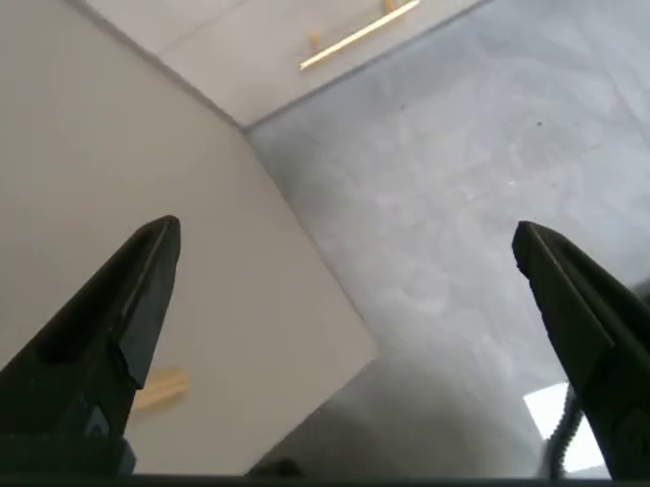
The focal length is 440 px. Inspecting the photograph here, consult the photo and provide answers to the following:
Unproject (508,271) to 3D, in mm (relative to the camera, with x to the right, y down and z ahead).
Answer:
(264, 40, 638)

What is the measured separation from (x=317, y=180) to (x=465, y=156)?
8.92 inches

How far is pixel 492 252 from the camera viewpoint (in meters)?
0.642

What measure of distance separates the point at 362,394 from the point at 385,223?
26.8 cm

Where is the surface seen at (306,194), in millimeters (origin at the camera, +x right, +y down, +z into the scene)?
(-30, -79, 710)

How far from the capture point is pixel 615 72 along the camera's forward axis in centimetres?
60.8

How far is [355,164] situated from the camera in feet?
2.272

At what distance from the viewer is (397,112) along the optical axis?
680 millimetres

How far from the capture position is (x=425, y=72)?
0.673 m

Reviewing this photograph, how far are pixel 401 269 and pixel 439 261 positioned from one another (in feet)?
0.189

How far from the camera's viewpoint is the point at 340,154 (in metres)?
0.700

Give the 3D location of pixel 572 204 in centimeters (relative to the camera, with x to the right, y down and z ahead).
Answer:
(34.4, -5.4, 61.6)

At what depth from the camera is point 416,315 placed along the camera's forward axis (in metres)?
0.673

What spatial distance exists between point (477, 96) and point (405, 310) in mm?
336

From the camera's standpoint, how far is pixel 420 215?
0.666 metres

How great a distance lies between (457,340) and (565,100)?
1.231 ft

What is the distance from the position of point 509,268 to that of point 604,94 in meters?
0.272

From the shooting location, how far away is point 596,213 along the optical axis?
1.995 feet
